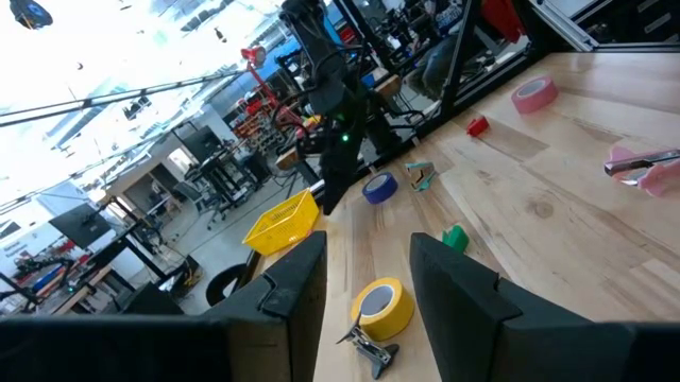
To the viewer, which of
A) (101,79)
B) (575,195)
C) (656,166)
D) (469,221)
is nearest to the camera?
(656,166)

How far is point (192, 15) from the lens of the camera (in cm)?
400.0

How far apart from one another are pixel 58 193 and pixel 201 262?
1.667 m

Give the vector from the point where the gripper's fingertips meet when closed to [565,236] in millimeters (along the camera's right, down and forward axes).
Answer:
(188, 18, 194)

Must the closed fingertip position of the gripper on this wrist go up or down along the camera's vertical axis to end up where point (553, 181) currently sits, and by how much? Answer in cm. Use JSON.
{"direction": "up", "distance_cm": 3.3}

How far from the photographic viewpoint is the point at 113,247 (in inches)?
139.69

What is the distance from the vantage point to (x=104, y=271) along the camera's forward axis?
338.7cm

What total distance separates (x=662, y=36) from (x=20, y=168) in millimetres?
4831

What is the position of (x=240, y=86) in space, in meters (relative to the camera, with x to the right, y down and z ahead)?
(-1.275, -1.354, 4.293)

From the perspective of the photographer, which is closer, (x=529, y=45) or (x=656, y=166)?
(x=656, y=166)

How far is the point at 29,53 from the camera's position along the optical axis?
3459 mm

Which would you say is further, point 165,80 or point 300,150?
point 165,80

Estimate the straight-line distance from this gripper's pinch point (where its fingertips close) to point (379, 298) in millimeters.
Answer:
264

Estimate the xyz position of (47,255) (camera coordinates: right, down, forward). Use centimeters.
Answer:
(-289.5, 59.4, 333.7)

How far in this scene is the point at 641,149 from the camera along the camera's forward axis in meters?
0.329

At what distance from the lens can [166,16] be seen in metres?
3.944

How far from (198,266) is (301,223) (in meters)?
3.577

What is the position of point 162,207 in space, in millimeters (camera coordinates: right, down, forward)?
(-2218, 157, 4207)

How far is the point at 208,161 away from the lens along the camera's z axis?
4.379 metres

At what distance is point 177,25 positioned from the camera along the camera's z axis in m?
4.000

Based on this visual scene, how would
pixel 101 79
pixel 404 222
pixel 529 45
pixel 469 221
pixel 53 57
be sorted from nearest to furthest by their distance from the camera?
pixel 469 221 → pixel 404 222 → pixel 529 45 → pixel 53 57 → pixel 101 79

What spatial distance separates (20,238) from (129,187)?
43.03 inches

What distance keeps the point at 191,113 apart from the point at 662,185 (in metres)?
4.663

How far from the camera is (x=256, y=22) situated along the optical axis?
13.557 ft

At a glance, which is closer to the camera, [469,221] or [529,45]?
[469,221]

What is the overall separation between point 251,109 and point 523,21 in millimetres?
4070

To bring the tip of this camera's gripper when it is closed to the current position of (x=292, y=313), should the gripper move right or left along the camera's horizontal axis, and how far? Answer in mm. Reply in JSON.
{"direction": "left", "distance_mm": 19}
